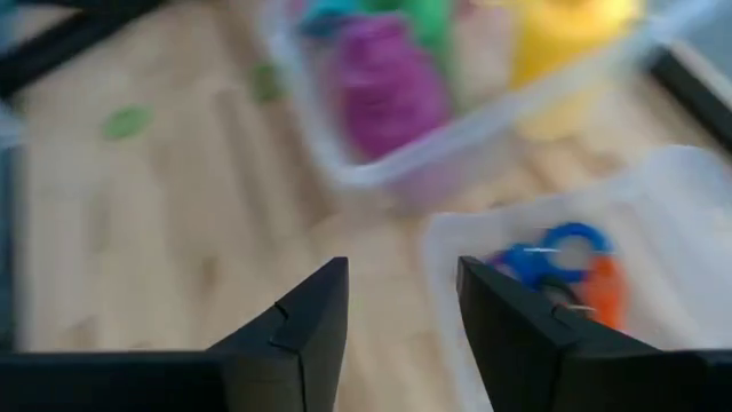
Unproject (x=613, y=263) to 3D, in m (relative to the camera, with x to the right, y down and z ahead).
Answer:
(0.187, 0.043, 0.287)

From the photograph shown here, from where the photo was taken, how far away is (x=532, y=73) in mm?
261

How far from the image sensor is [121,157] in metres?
0.486

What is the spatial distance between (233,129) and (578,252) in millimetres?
391

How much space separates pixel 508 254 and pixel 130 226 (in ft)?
1.402

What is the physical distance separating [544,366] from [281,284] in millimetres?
333

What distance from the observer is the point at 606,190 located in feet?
1.039

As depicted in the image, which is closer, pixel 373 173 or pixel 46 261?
pixel 373 173

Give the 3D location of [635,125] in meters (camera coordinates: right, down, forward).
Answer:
(0.234, -0.074, 0.328)

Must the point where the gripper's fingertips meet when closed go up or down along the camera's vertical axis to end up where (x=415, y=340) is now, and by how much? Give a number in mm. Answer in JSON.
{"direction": "down", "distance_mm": 96}

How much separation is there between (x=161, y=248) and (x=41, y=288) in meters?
0.175

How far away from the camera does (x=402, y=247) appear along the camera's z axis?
350 mm

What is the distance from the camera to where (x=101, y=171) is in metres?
0.488

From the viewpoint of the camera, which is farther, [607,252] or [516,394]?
[607,252]

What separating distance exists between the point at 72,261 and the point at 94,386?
21.32 inches

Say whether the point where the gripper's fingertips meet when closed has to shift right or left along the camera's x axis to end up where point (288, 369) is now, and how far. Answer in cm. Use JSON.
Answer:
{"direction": "left", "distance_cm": 2.2}

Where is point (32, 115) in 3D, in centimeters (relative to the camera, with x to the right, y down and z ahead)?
(-52.4, -14.3, 56.6)

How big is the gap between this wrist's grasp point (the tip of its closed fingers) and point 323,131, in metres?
0.150

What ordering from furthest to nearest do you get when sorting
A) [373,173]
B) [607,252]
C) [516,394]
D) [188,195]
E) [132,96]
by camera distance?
1. [132,96]
2. [188,195]
3. [607,252]
4. [373,173]
5. [516,394]

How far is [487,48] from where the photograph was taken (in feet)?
1.290

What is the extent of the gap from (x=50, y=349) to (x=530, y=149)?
0.561m

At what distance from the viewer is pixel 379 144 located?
238mm

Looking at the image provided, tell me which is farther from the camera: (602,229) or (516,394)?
(602,229)

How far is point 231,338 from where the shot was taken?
0.062 m

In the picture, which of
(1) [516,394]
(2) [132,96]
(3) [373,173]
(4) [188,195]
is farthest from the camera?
(2) [132,96]

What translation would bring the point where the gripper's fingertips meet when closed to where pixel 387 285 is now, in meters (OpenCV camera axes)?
(0.002, 0.053, 0.233)

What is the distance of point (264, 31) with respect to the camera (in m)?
0.492
